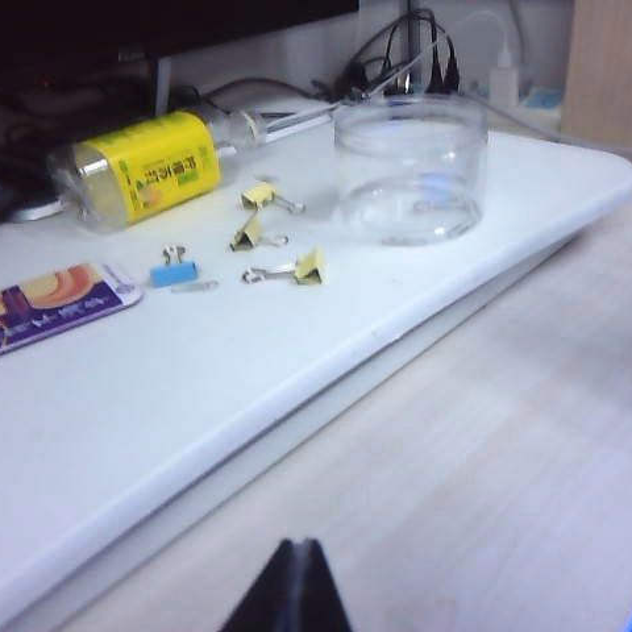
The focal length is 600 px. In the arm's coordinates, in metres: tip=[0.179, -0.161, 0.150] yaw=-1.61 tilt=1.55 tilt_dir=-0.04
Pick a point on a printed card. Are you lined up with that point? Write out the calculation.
Printed card: pixel (26, 311)
Spot straight below the gripper: below the picture
Error right in the picture ≈ -0.189 m
Error up in the picture ≈ 0.232 m
Picture right, in the arm's axes = (cos(yaw), sin(yaw)) = (cos(-1.61), sin(-1.61)) = (-0.039, -0.999)
Picture up, in the arm's axes = (-sin(yaw), cos(yaw)) = (0.999, -0.039)
Move = error right * picture right + error up * picture up = -0.189 * (-0.039, -0.999) + 0.232 * (0.999, -0.039) = (0.239, 0.180) m
Goal = tip + move = (0.179, -0.161) + (0.239, 0.180) = (0.418, 0.019) m
Distance to move = sqrt(0.239^2 + 0.180^2) = 0.299 m
Lined up (within 0.02 m)? 0.299 >= 0.02, so no
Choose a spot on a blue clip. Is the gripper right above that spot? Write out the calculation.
Blue clip: pixel (173, 273)
Spot straight below the gripper: below the picture
Error right in the picture ≈ -0.113 m
Error up in the picture ≈ 0.263 m
Picture right, in the arm's axes = (cos(yaw), sin(yaw)) = (cos(-1.61), sin(-1.61)) = (-0.039, -0.999)
Picture up, in the arm's axes = (-sin(yaw), cos(yaw)) = (0.999, -0.039)
Move = error right * picture right + error up * picture up = -0.113 * (-0.039, -0.999) + 0.263 * (0.999, -0.039) = (0.267, 0.103) m
Goal = tip + move = (0.179, -0.161) + (0.267, 0.103) = (0.446, -0.058) m
Distance to move = sqrt(0.267^2 + 0.103^2) = 0.286 m
Lined up (within 0.02 m)? 0.286 >= 0.02, so no
